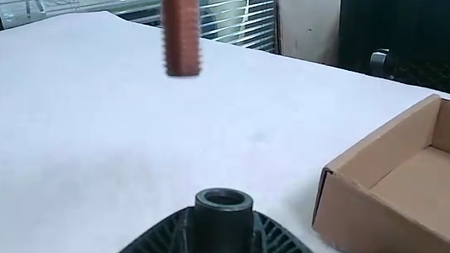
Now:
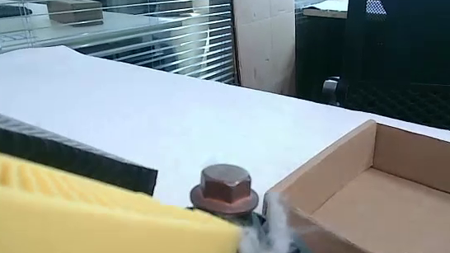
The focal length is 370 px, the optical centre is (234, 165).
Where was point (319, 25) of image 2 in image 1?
out of view
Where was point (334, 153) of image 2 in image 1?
[395, 129]
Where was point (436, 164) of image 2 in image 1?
out of view
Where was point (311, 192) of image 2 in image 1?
[369, 169]
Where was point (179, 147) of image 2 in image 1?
[225, 117]
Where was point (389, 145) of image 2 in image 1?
out of view
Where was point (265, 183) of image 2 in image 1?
[316, 157]
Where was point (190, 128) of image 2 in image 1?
[236, 99]
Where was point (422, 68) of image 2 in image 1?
out of view
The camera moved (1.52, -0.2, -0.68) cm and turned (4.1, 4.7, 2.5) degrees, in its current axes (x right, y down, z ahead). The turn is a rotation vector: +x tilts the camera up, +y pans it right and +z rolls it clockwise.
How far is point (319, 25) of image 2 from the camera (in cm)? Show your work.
Match in image 1: out of view, so can't triangulate
Depth by eye ≈ 157.2 cm
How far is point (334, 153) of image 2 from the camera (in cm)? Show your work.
Match in image 1: (395, 129)
Lens distortion: small
Without the rotation = (395, 129) rotated by (-4.1, -4.7, -2.5) degrees = (358, 150)
Disparity in x = 358 − 334 = 24 px
Pixels from centre = 358 − 234 = 124 px
Depth = (focal length × move right − pixels from centre × move ahead) / disparity = (370 × 1.52 − 124 × (-0.68)) / 24 = (562.4 − (-84.32)) / 24 = 646.72 / 24 = 26.9 cm
